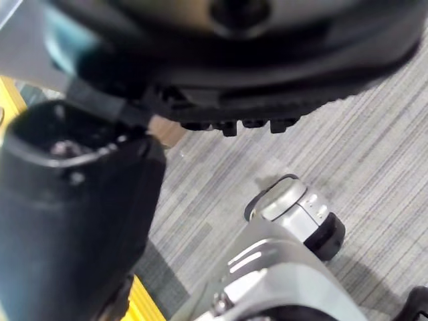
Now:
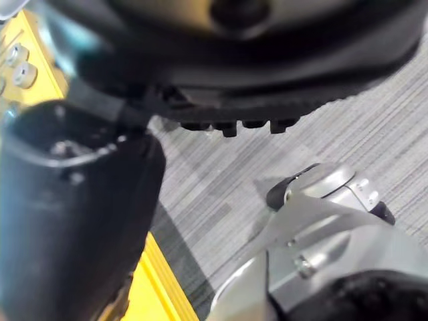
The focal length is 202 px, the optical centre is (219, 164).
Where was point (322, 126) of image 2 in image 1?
[288, 137]
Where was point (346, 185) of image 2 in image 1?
[298, 203]
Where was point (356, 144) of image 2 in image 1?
[322, 152]
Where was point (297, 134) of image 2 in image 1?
[268, 147]
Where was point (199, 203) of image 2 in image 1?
[180, 225]
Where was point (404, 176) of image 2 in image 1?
[369, 178]
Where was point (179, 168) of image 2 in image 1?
hidden
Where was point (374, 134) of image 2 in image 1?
[337, 141]
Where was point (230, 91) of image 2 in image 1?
on the gripper
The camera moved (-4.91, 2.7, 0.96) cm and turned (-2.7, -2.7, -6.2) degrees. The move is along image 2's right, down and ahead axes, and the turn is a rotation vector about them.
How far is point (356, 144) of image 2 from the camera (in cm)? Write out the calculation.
In image 1: (322, 152)
Lens distortion: small
Corrected for the turn = (322, 152) rotated by (2.7, 2.7, 6.2) degrees = (336, 154)
Parallax in x = 336 − 356 = -20 px
Pixels from centre = 336 − 219 = 117 px
Depth = (focal length × move right − pixels from centre × move ahead) ÷ parallax = (202 × (-4.91) − 117 × 0.96) ÷ (-20) = (-991.82 − 112.32) ÷ (-20) = -1104.14 ÷ (-20) = 55.2 cm
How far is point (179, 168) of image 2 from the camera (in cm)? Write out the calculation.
In image 1: hidden, so can't triangulate
Depth by eye ≈ 70.2 cm
